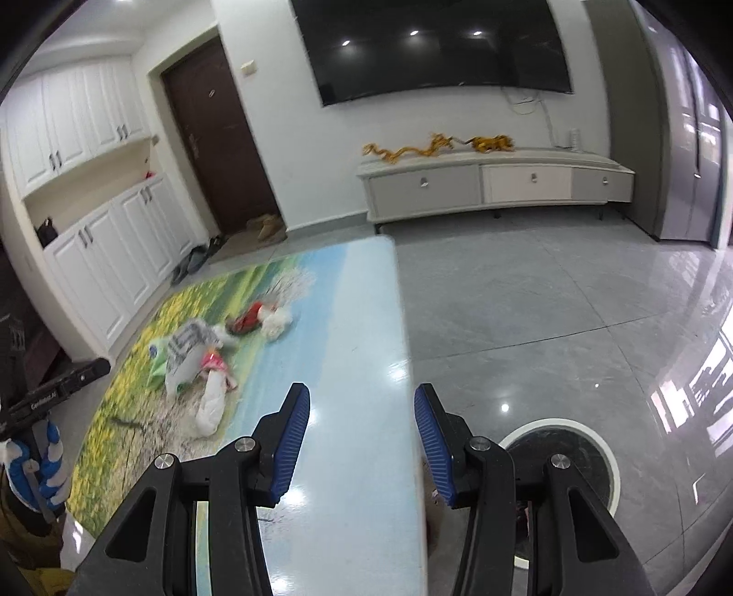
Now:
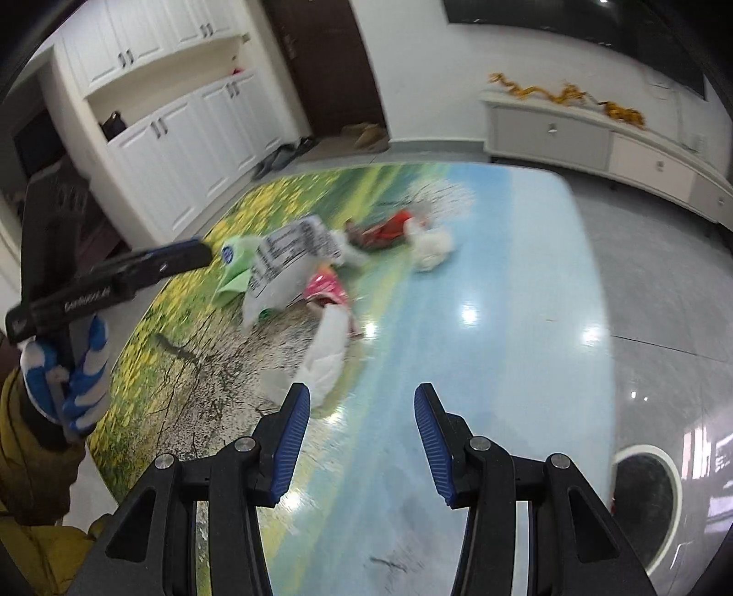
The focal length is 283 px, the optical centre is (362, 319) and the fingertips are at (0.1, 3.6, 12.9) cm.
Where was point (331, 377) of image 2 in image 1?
[217, 412]
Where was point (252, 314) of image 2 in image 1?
[172, 388]
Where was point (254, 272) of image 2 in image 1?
[168, 359]
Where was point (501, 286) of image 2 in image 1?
[324, 336]
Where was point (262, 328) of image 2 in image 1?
[181, 397]
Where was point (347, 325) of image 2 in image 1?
[224, 381]
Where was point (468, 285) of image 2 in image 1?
[303, 341]
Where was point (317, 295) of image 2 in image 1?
[206, 367]
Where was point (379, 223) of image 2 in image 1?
[243, 314]
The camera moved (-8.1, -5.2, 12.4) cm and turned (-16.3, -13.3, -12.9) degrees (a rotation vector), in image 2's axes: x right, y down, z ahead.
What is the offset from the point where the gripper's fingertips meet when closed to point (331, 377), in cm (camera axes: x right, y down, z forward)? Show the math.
In image 1: (217, 412)
Lens distortion: too large to triangulate
Depth ≈ 19.4 cm
Right of the camera = (x - centre x) × depth / focal length = (331 - 362) × 19.4 / 283 = -2.1 cm
Down from the camera = (y - centre y) × depth / focal length = (377 - 319) × 19.4 / 283 = 4.0 cm
From the fingertips = (right, down, depth) - fingertips = (-2.1, 4.0, 19.4) - (0.1, 3.6, 12.9) = (-2.2, 0.4, 6.5) cm
Is that point where the fingertips would close? no
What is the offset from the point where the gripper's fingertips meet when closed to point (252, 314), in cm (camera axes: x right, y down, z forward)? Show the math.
In image 1: (172, 388)
Lens distortion: too large to triangulate
Depth ≈ 24.2 cm
Right of the camera ≈ -9.9 cm
Down from the camera ≈ -0.5 cm
From the fingertips = (right, down, depth) - fingertips = (-9.9, -0.5, 24.2) - (0.1, 3.6, 12.9) = (-10.0, -4.1, 11.3) cm
Is that point where the fingertips would close? no
